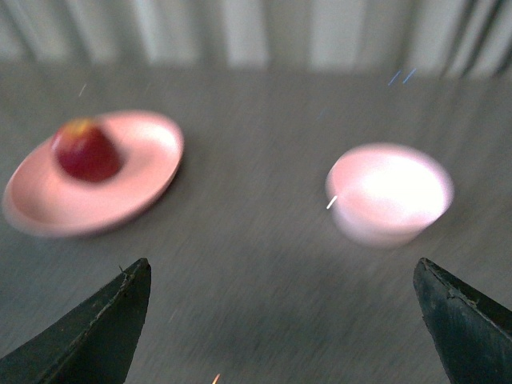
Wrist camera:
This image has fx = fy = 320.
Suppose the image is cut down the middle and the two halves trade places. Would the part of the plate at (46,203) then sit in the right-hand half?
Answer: yes
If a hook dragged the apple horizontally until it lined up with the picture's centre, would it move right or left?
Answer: right
